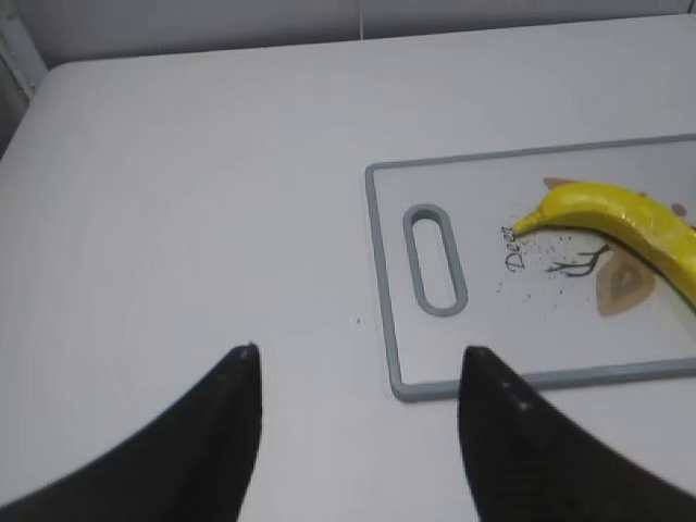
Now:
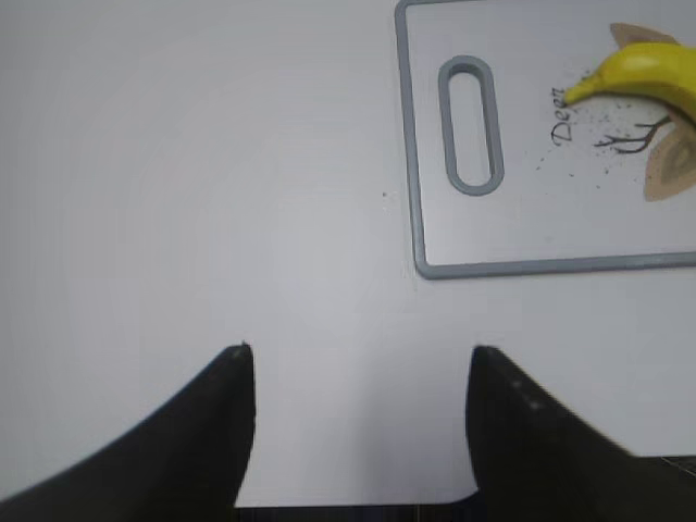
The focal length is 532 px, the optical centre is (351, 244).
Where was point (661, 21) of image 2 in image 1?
[585, 175]
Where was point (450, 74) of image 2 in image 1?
[413, 220]
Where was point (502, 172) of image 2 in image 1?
[466, 295]
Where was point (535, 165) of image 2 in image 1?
[495, 289]
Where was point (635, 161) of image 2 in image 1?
[585, 283]
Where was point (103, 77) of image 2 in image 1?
[106, 233]
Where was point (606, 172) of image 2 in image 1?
[560, 292]
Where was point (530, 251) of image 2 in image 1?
hidden
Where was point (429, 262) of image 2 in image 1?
[404, 382]
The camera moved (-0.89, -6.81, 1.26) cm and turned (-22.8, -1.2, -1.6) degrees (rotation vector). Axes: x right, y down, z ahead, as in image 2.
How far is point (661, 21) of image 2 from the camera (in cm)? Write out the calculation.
In image 1: (585, 175)
Lens distortion: small
Corrected for the turn = (585, 175) rotated by (22.8, 1.2, 1.6) degrees = (639, -59)
Shift in y = -59 - 21 = -80 px
Pixels from centre = -59 - 244 = -303 px
Depth = (focal length * move down - pixels from centre * move ahead) / shift = (532 * (-6.81) - (-303) * 1.26) / (-80) = (-3622.92 - (-381.78)) / (-80) = -3241.14 / (-80) = 40.5 cm
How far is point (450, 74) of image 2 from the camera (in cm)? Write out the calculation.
In image 1: (413, 220)
Lens distortion: small
Corrected for the turn = (413, 220) rotated by (22.8, 1.2, 1.6) degrees = (436, -7)
Shift in y = -7 - 74 = -81 px
Pixels from centre = -7 - 244 = -251 px
Depth = (focal length * move down - pixels from centre * move ahead) / shift = (532 * (-6.81) - (-251) * 1.26) / (-81) = (-3622.92 - (-316.26)) / (-81) = -3306.66 / (-81) = 40.8 cm
